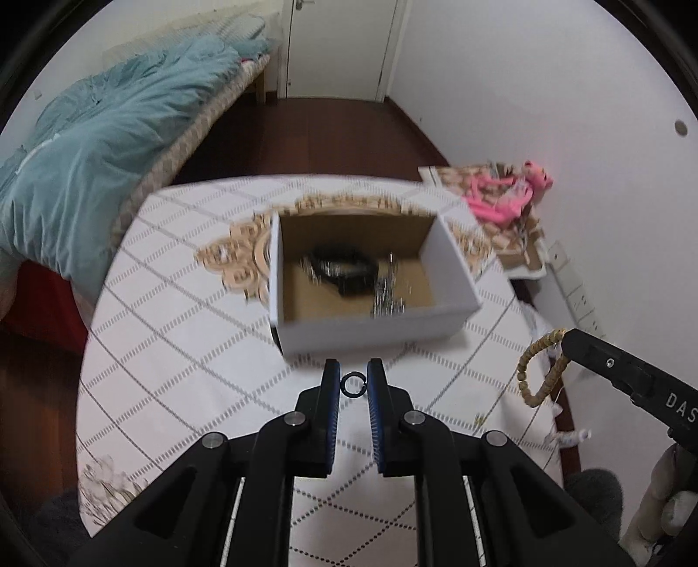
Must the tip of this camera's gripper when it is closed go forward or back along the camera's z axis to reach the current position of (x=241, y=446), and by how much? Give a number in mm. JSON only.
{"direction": "back", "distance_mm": 69}

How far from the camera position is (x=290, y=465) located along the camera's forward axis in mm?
57

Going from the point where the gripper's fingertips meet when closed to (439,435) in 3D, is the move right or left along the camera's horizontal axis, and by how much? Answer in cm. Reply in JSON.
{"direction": "right", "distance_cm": 2.4}

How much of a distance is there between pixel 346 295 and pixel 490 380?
188 mm

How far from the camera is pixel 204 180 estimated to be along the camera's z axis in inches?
40.99

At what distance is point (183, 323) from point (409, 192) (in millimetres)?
380

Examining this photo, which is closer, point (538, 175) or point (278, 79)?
point (538, 175)

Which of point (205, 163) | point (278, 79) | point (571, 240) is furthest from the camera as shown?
point (278, 79)

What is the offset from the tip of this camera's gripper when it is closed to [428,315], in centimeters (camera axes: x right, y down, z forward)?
(6.3, -2.0, 8.2)

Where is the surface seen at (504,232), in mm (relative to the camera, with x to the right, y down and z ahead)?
(513, -215, 775)

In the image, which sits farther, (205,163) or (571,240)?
(205,163)

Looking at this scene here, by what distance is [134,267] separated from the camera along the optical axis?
26.6 centimetres

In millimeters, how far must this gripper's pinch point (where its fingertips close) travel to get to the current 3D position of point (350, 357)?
125

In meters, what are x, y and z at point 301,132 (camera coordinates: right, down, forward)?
(-0.305, -0.996, 1.390)

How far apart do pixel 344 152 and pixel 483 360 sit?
1352mm

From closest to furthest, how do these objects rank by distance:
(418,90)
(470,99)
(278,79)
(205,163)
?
(470,99) < (205,163) < (418,90) < (278,79)

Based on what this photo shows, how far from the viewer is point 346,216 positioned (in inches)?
10.32

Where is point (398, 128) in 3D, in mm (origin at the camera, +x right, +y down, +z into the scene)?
(333, -1197, 1621)

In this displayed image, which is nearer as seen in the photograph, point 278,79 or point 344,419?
point 344,419

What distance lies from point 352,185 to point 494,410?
14.70 inches

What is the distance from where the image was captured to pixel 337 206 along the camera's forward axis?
1.207ft

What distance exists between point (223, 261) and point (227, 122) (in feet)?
5.78

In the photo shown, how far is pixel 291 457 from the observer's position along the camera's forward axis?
0.197ft

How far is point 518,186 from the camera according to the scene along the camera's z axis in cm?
71.2

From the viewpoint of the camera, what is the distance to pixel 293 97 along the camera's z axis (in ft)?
5.89

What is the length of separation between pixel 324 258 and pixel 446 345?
167mm

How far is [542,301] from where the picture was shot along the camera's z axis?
764 mm
